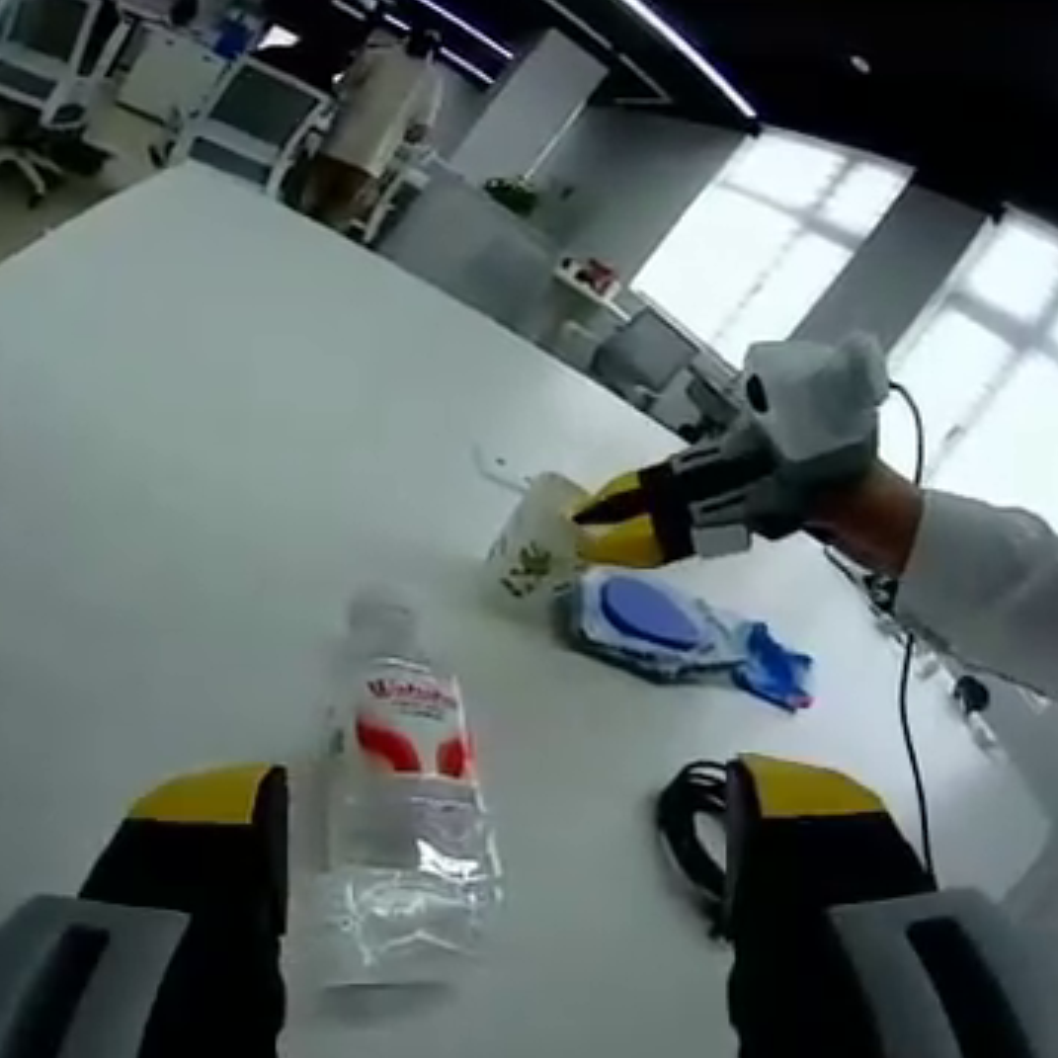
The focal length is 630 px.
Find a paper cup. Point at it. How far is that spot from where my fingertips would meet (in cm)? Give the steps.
Where the fingertips would meet: at (496, 735), depth ≈ 12.4 cm
Paper cup: at (531, 561), depth ≈ 39.6 cm
Ahead = object depth − fingertip depth = 39.6 − 12.4 = 27.2 cm
Right of the fingertips ≈ 1.7 cm
Down from the fingertips ≈ -0.8 cm
Straight-line distance = √(ahead² + right² + down²) = √(27.2² + 1.7² + (-0.8)²) = 27.3 cm
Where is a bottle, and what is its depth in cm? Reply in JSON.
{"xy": [413, 872], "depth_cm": 17.6}
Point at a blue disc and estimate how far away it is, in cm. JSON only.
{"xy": [638, 606], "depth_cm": 50.1}
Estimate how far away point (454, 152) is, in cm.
523.0
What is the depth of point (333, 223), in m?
2.605
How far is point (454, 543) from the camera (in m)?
0.439
